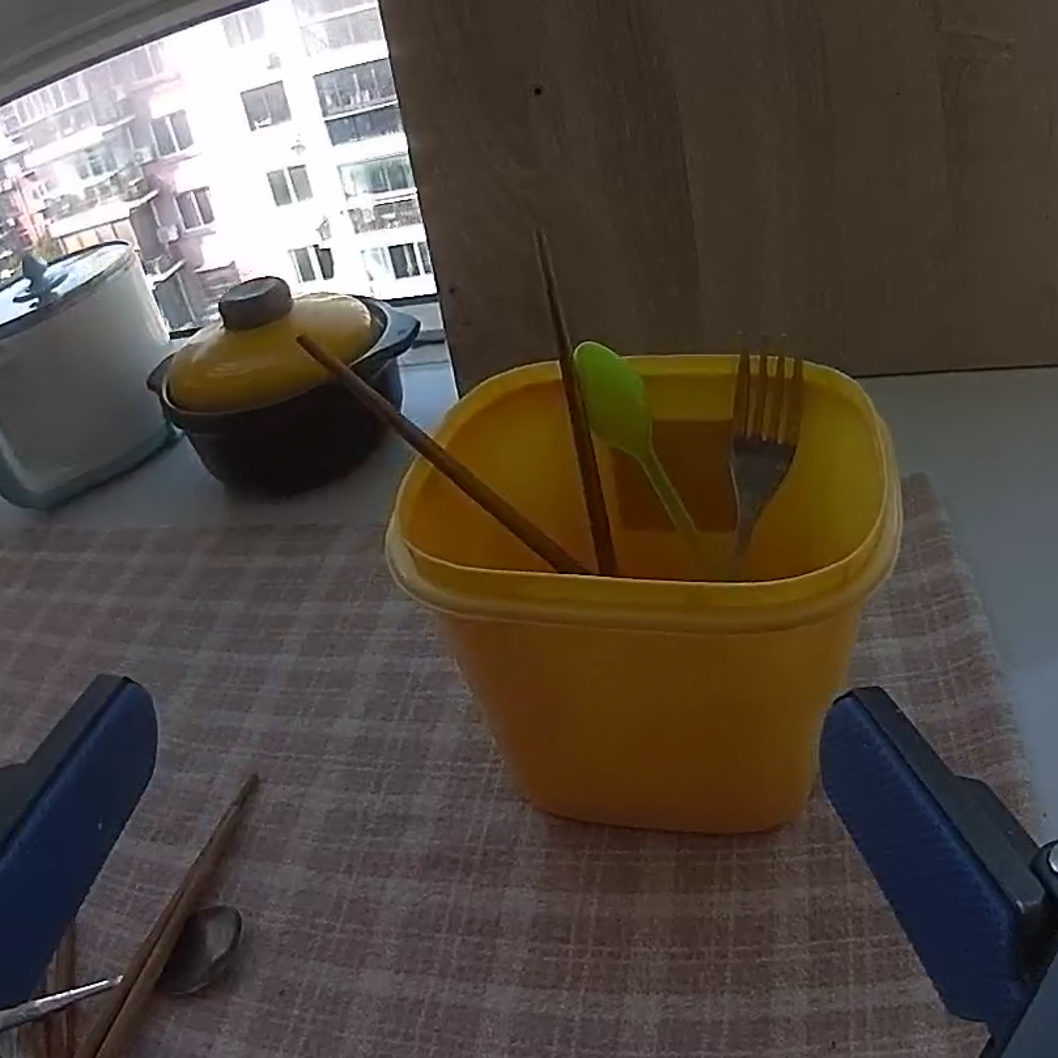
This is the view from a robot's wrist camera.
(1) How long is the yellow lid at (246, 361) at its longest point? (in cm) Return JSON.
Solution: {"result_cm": 14.1}
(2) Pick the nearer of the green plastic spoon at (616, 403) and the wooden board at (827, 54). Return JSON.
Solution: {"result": "green plastic spoon"}
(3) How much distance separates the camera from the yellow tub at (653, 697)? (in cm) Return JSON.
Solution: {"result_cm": 21.2}
